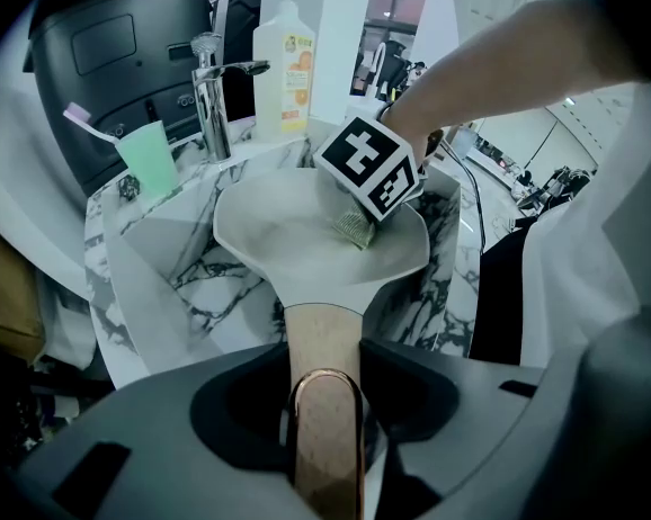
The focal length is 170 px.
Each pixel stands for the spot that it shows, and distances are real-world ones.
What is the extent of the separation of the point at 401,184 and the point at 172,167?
0.30 m

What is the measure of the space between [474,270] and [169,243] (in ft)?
1.27

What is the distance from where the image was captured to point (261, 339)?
0.22 metres

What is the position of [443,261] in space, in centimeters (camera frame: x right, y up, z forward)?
(11.7, -0.2, 15.1)

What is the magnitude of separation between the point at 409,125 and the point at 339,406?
0.766ft

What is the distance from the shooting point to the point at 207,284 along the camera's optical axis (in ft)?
0.83

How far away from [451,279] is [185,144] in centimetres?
40.0

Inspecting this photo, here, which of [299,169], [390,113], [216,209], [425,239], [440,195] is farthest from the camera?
[299,169]

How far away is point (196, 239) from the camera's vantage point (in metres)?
0.25

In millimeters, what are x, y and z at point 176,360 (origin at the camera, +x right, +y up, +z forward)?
(-213, -146, 174)

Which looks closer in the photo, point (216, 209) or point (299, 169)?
point (216, 209)

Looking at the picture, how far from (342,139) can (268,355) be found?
180 mm

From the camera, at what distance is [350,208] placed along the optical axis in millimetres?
349

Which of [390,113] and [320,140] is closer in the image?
[390,113]

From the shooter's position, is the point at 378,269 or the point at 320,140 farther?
the point at 320,140

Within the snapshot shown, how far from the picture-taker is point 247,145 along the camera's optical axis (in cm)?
27.9

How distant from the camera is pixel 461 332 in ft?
0.30

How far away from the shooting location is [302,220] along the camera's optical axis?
345 millimetres

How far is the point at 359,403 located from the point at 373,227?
0.29 meters

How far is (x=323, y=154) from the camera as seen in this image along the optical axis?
5.94 inches

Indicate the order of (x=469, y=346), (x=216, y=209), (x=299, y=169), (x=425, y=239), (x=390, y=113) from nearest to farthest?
1. (x=469, y=346)
2. (x=390, y=113)
3. (x=216, y=209)
4. (x=425, y=239)
5. (x=299, y=169)

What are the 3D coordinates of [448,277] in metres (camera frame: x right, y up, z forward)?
(0.101, -0.014, 0.123)

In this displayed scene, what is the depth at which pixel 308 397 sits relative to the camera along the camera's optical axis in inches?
2.56
